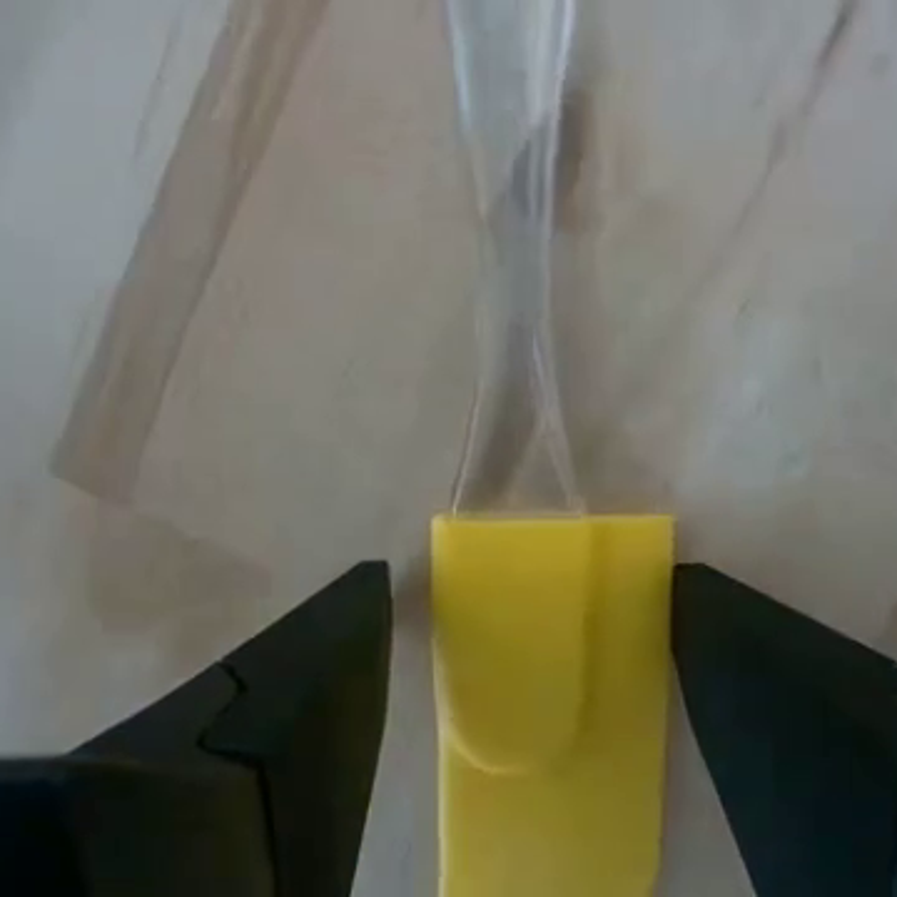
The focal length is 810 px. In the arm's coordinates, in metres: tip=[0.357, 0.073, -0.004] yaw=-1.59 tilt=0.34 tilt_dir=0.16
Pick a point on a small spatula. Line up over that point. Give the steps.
Small spatula: pixel (551, 654)
Going straight down, the gripper lands at: (535, 596)
Offset right in the image ~ 0.001 m
Offset up in the image ~ -0.005 m
Image right, in the arm's axes = (cos(yaw), sin(yaw)) = (cos(-1.59), sin(-1.59)) = (-0.019, -1.000)
Image up, in the arm's axes = (-sin(yaw), cos(yaw)) = (1.000, -0.019)
Move = offset right * image right + offset up * image up = 0.001 * (-0.019, -1.000) + (-0.005) * (1.000, -0.019) = (-0.005, -0.001) m
Goal = tip + move = (0.357, 0.073) + (-0.005, -0.001) = (0.352, 0.072) m
Length of the move = sqrt((-0.005)**2 + (-0.001)**2) = 0.005 m
Lined up before the move (within 0.02 m)? 0.005 < 0.02, so yes
